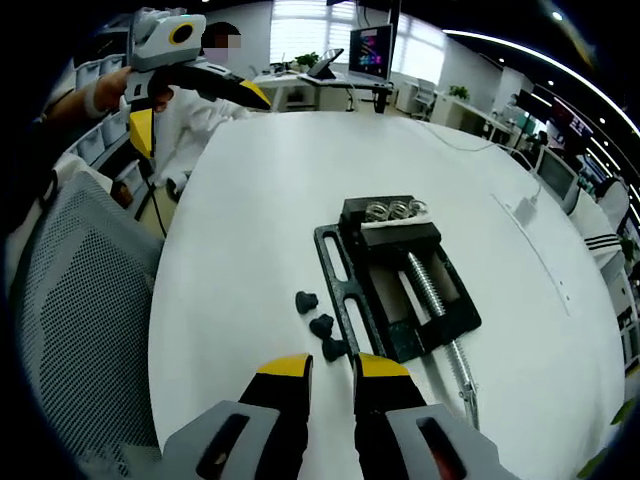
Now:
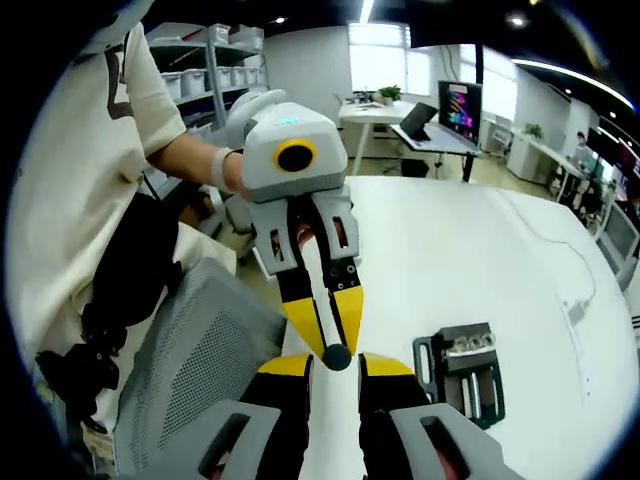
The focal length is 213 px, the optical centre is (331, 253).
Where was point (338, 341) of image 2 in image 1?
[217, 248]
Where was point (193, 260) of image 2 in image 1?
[68, 178]
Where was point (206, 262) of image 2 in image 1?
[79, 176]
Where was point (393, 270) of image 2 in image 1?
[286, 173]
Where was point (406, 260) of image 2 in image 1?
[302, 164]
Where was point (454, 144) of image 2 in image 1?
[362, 80]
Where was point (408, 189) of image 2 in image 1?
[314, 118]
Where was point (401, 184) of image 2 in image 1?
[306, 116]
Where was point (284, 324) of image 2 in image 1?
[161, 246]
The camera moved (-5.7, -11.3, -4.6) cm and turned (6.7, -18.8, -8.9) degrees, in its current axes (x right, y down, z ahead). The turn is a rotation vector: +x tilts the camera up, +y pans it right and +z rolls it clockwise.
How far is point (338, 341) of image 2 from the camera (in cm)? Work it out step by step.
In image 1: (217, 248)
Lens distortion: too large to triangulate
Estimated depth ≈ 27.2 cm
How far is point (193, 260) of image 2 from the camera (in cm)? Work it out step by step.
In image 1: (68, 178)
Lens distortion: too large to triangulate
Estimated depth ≈ 20.7 cm
